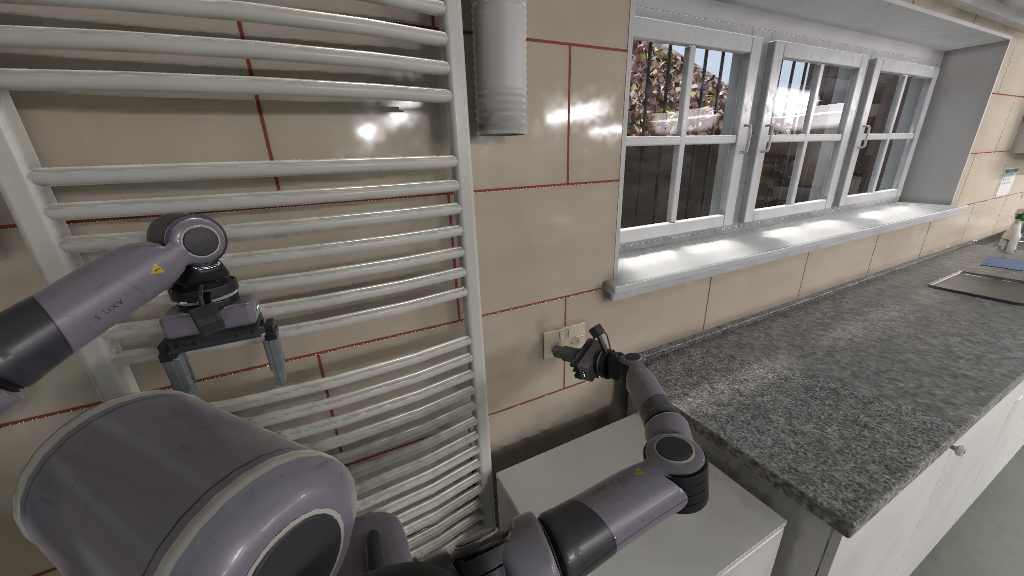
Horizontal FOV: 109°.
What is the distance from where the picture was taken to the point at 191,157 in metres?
0.600

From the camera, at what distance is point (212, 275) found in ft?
1.470

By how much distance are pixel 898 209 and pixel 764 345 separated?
163.9 centimetres

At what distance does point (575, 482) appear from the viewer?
90.4 cm

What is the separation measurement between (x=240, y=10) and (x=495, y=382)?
0.876 metres

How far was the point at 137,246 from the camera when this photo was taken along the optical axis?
39.9cm

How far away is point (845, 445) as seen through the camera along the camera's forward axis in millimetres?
867

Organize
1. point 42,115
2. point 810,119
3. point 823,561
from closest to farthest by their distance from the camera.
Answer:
1. point 42,115
2. point 823,561
3. point 810,119

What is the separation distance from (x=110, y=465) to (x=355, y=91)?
0.533 metres

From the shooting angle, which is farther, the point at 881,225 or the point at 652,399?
the point at 881,225

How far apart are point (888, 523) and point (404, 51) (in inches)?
61.20

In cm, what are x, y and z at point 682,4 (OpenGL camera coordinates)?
(55.9, 92.9, -120.9)

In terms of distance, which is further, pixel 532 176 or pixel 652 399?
pixel 532 176

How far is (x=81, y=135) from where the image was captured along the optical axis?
538 millimetres

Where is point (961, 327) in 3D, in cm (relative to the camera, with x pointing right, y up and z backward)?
(170.2, -15.0, -139.6)

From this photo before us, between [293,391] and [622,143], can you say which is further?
[622,143]

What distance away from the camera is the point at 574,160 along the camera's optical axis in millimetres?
927

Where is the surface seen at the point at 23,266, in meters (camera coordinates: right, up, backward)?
(-0.728, 0.032, -0.550)

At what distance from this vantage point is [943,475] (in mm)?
1085

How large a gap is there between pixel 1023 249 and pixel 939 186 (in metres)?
1.045

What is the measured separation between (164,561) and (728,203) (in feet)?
5.951

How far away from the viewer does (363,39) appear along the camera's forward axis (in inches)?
25.92

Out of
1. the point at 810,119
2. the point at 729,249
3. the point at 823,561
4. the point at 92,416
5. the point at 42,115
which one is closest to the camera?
the point at 92,416
